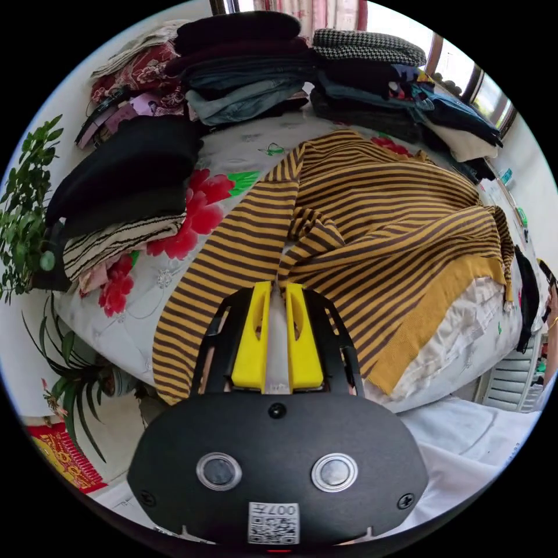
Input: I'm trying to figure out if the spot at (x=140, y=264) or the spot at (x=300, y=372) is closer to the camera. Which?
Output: the spot at (x=300, y=372)
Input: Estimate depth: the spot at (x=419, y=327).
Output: about 0.176 m
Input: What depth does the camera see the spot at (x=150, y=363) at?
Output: about 0.185 m
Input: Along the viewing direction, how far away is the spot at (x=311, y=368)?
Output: about 0.066 m
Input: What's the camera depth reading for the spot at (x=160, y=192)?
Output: about 0.171 m
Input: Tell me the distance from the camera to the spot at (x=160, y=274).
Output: about 0.219 m
